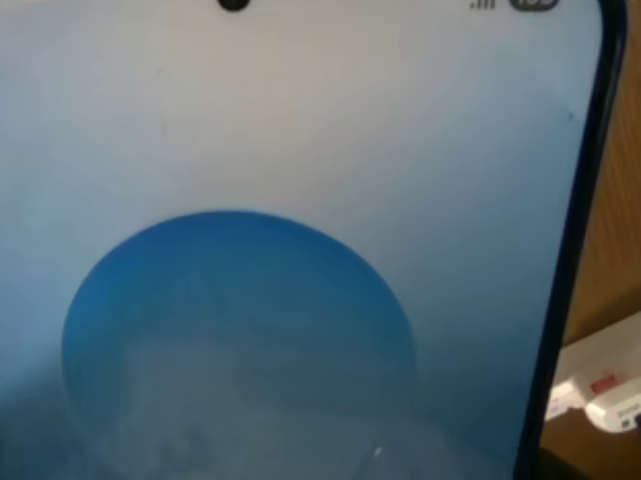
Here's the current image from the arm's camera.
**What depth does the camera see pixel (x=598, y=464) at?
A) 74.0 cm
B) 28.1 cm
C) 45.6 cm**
A

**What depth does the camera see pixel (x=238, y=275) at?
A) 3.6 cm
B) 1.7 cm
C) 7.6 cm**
C

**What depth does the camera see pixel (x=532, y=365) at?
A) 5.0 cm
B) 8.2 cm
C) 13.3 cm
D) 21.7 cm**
B

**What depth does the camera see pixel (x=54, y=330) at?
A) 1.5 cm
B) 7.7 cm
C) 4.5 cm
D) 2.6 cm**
B

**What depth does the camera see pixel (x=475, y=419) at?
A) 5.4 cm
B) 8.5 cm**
B

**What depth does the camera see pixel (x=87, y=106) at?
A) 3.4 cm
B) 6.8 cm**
B

